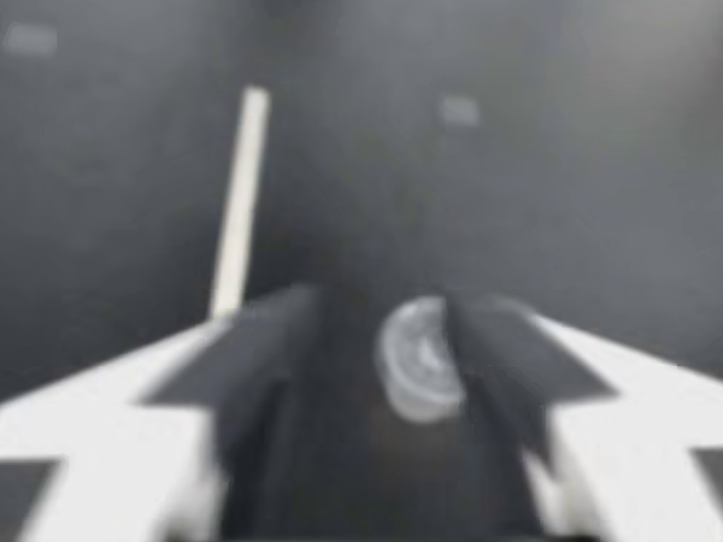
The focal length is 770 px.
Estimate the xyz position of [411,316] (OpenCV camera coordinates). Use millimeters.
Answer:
(19, 17, 285)

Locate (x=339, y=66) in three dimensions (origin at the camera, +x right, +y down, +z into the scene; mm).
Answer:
(-11, -101, 380)

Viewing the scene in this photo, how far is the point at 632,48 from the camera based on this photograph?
43.5 cm

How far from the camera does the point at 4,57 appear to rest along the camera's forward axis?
344mm

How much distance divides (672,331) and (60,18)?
31.2 cm

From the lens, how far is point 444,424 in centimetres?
28.4

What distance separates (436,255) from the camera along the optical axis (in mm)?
324

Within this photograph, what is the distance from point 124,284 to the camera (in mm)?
291

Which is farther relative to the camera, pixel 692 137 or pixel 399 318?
pixel 692 137

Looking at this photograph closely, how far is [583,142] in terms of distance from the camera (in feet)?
1.252

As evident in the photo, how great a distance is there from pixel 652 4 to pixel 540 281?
0.803 feet

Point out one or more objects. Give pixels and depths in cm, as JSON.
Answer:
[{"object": "strip", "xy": [239, 202], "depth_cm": 32.2}, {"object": "cup", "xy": [419, 358], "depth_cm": 27.4}]

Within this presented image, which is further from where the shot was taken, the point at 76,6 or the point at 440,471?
the point at 76,6

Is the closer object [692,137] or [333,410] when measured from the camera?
[333,410]

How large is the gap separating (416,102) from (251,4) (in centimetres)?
10.2

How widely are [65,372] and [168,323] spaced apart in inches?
1.51

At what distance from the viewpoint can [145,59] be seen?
359 mm

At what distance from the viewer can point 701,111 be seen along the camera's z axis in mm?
413
